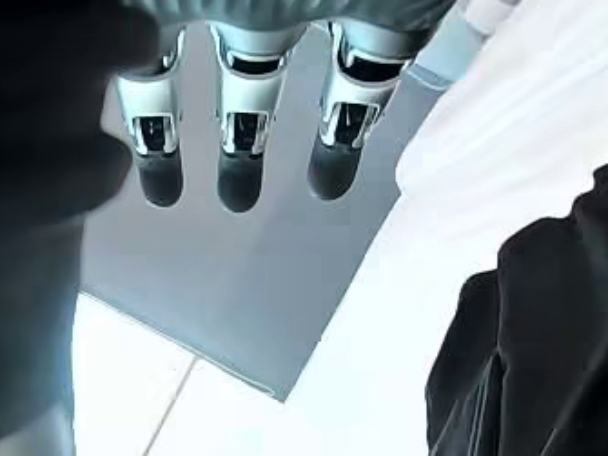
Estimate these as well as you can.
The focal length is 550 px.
### In this photo, does pixel (153,60) lie less than 5 cm from the point the shot was taken from? Yes or no?
no

### Is it the case that pixel (164,20) is closer to the camera than pixel (369,79)? Yes or no?
yes

### Figure out the depth difference between pixel (167,22) and the closer pixel (98,188)
2.5 cm

### What's the straight distance from pixel (167,22) over to pixel (343,51)?
4.8 cm

